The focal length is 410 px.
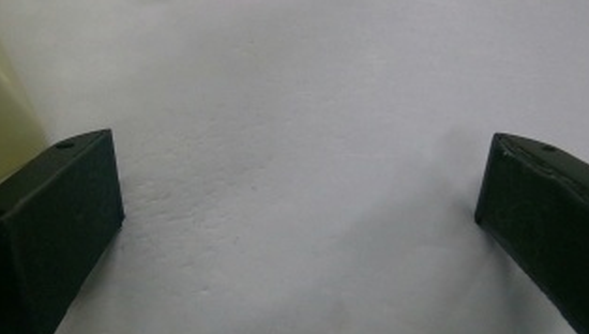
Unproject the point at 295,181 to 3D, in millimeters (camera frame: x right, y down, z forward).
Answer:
(0, 4, 104)

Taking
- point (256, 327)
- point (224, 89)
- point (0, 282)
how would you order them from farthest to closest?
point (224, 89)
point (256, 327)
point (0, 282)

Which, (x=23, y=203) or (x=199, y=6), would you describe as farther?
(x=199, y=6)

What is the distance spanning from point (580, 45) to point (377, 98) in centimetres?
7.0

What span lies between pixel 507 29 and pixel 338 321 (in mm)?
105

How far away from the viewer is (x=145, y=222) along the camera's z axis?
3.84 inches

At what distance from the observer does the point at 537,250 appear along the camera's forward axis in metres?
0.074

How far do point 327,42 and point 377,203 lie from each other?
5.2cm

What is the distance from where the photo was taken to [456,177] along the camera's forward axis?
108mm

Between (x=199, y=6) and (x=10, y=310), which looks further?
(x=199, y=6)

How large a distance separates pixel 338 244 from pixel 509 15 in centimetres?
9.6

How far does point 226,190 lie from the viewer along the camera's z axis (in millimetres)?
102

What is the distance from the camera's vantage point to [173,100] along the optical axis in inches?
4.39

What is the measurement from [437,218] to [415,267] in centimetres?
1.4

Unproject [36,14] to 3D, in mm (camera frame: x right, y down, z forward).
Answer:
(-80, -47, 121)

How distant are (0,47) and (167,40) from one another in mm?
47

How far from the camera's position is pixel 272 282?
0.094 meters

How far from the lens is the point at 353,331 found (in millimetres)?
91

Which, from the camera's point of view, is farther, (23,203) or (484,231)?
(484,231)

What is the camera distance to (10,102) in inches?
3.31

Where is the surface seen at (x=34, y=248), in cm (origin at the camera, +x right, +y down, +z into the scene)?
(-4.1, 1.3, 6.2)

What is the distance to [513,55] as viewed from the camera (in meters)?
0.127

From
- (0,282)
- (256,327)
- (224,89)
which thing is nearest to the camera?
(0,282)
